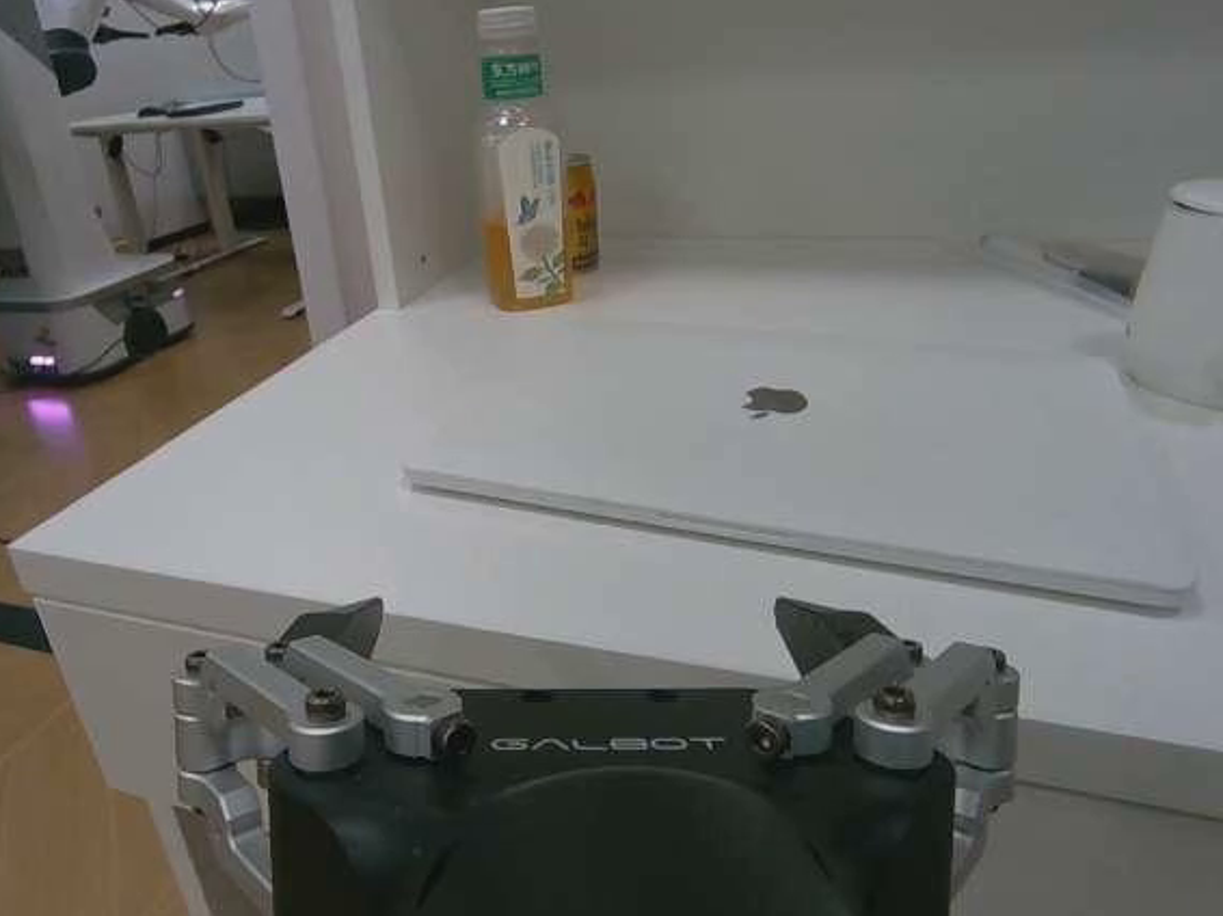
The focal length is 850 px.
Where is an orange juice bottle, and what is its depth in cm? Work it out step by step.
Pixel: (521, 150)
Opposite edges: (511, 7), (529, 308)
Size in the image = sqrt((529 - 511)^2 + (308 - 7)^2) = 302 px
Physical size ≈ 20.2 cm
Depth = focal length * physical size / size in the image = 850 * 20.2 / 302 = 56.9 cm
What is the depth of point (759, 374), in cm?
45.4
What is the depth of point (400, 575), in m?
0.330
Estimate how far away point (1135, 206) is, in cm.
67.1
